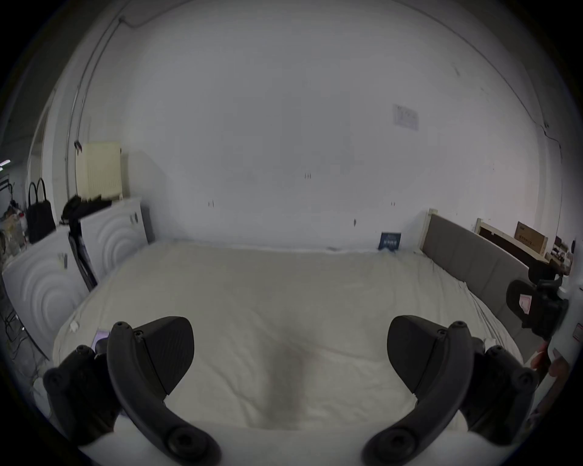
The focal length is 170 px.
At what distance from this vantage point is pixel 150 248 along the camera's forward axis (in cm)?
78.0

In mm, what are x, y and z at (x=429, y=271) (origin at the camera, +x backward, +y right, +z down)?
(-674, 696, 190)

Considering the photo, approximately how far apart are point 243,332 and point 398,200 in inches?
39.05

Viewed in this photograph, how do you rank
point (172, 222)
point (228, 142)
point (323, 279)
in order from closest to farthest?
point (323, 279), point (228, 142), point (172, 222)

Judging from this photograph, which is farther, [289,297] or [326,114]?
[326,114]

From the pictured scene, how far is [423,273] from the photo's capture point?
670mm

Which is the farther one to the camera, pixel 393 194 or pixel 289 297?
pixel 393 194

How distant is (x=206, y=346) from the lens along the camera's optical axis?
1.243ft

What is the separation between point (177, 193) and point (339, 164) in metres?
0.98

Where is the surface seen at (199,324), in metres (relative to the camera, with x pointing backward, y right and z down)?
(-0.440, -0.285, 0.283)

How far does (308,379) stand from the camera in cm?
32.3

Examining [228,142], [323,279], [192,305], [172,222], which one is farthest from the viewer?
[172,222]

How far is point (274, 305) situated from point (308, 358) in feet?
0.69

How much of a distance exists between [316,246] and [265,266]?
37.6 cm

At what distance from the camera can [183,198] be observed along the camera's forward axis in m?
0.94

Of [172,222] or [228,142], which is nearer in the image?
[228,142]

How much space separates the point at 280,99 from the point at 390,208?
0.84m

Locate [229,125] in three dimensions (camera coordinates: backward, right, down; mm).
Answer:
(-749, -323, -564)

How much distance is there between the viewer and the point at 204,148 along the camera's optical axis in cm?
80.7

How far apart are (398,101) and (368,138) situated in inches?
12.34

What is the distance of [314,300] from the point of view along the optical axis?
1.856ft

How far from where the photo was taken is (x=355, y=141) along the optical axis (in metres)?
0.75

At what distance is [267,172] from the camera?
84.6 centimetres
